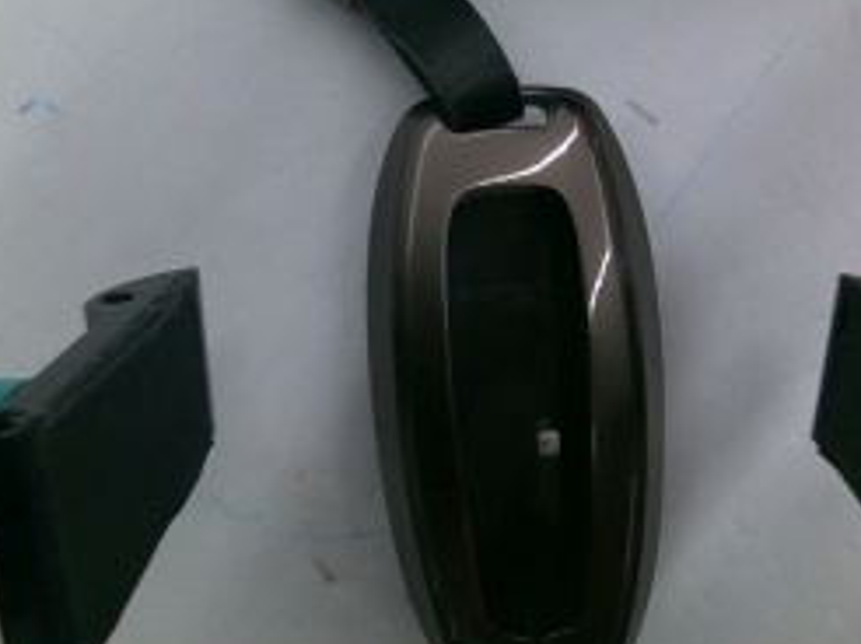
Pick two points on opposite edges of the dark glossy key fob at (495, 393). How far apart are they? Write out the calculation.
True size ≈ 3.9 cm
Edge pixels: (377, 401), (660, 382)
Apparent size = √((660 - 377)² + (401 - 382)²) = 284 px
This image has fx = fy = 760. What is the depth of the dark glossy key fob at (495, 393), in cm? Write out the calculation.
Depth = focal length · true size / apparent size = 760 · 3.9 / 284 = 10.4 cm
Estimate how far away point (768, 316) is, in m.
0.120
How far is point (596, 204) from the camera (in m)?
0.101
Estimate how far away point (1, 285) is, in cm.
12.2
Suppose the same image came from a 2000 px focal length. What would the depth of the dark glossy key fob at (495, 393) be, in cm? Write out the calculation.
Depth = focal length · true size / apparent size = 2000 · 3.9 / 284 = 27.5 cm
